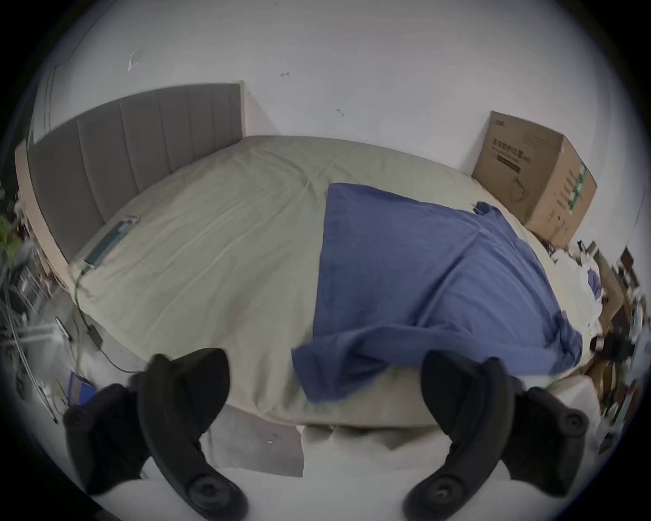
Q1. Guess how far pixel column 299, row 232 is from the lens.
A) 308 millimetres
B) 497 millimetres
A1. A

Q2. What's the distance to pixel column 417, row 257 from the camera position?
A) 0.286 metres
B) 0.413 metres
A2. A

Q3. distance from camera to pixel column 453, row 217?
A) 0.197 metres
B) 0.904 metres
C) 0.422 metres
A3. C

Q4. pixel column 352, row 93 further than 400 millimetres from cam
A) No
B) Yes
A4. B

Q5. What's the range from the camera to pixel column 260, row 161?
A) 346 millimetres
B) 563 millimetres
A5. B

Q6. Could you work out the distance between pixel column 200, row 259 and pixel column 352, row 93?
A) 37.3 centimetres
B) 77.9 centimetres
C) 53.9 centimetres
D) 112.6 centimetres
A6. D

